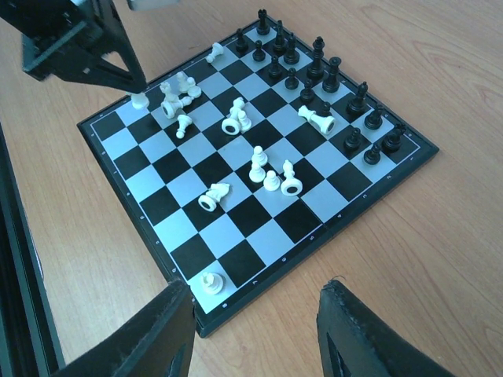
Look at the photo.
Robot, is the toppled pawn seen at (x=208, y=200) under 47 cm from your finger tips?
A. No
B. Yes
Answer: B
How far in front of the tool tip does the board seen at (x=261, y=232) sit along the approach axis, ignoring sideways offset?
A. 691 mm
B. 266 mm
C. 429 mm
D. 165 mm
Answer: D
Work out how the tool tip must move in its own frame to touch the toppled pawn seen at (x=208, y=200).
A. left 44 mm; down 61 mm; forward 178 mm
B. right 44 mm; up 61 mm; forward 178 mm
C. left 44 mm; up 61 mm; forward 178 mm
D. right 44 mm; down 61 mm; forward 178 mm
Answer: A
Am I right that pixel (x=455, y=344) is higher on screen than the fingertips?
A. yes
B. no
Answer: B
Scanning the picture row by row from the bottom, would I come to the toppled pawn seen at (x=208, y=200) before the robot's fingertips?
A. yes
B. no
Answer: B
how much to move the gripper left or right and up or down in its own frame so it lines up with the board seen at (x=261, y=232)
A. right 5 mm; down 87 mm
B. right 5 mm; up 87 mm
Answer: A
